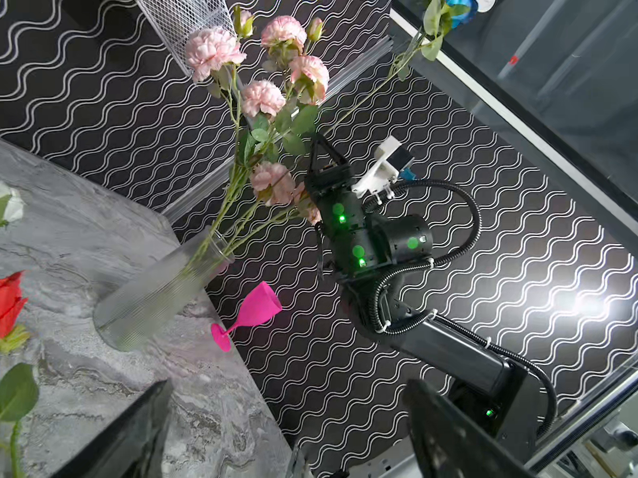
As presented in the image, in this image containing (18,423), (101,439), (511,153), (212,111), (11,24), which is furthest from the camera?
(511,153)

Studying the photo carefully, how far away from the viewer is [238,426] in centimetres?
50.5

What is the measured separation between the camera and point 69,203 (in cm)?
42.0

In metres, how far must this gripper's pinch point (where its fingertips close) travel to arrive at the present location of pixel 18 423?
0.296

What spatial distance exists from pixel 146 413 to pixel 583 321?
0.928m

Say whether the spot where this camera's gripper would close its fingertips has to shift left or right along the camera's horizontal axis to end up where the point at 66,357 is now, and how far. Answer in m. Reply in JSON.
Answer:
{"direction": "left", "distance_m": 0.279}

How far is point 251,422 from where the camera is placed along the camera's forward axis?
21.78 inches

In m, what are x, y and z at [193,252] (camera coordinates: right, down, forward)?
(-0.187, 0.018, 0.381)

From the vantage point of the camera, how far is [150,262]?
546 mm

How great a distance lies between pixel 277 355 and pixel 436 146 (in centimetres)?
71.7

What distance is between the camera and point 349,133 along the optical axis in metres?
0.828

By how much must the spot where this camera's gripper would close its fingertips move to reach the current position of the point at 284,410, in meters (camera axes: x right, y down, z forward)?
(-0.086, 0.386, 0.646)

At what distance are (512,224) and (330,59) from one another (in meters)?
0.696

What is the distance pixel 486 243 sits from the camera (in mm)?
749

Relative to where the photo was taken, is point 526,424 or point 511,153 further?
point 511,153

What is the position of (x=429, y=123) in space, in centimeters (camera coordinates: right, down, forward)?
(31.9, -32.1, 80.8)

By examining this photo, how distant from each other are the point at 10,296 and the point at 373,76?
3.095 ft

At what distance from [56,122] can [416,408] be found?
2.307 feet

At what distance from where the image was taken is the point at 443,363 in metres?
0.399

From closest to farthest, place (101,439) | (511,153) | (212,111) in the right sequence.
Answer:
(101,439) < (212,111) < (511,153)

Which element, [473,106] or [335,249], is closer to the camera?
[335,249]

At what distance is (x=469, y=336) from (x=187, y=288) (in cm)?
42.1

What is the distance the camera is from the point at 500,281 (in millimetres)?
734

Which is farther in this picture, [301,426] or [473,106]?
[473,106]

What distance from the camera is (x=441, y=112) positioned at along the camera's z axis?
80.9 cm

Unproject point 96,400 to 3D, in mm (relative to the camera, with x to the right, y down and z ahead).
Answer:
(-256, 173, 291)

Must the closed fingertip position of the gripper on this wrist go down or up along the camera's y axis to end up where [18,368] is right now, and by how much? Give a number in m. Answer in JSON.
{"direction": "down", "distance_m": 0.055}
